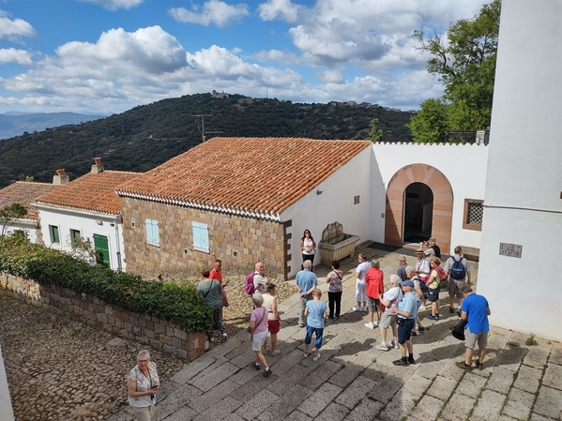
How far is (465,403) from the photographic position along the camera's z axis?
250 inches

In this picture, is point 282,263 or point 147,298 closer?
point 147,298

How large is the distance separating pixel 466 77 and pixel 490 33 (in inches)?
103

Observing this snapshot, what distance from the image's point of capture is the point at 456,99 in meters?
23.9

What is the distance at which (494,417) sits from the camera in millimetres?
6027

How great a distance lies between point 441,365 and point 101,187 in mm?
18659

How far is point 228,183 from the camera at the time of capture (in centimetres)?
1441

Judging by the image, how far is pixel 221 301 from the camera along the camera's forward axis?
8436 mm

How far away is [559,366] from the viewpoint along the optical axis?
7.22 meters

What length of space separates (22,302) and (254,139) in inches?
428

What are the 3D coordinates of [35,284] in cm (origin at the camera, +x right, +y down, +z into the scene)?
(-649, 196, 1072)

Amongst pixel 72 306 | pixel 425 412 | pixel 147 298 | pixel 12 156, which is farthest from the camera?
pixel 12 156

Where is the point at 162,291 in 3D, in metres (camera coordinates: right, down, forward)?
(-2.38, 1.62, 8.17)

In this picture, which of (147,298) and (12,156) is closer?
(147,298)

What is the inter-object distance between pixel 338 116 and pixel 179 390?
38077 millimetres

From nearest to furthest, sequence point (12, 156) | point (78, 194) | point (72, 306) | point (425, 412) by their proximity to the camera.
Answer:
point (425, 412) < point (72, 306) < point (78, 194) < point (12, 156)

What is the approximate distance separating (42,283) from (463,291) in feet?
32.4

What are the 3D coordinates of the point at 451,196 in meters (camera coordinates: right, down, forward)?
(5.56, -0.46, 13.23)

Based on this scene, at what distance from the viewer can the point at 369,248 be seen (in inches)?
574

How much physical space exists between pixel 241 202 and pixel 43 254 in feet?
18.4

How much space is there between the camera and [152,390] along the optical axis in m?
5.38

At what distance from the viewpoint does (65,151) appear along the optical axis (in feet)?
140

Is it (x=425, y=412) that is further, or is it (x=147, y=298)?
(x=147, y=298)
